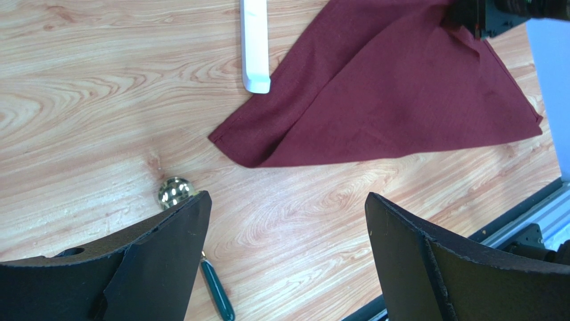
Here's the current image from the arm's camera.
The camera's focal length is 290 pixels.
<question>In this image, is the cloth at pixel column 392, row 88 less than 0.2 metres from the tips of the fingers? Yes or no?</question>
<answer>No</answer>
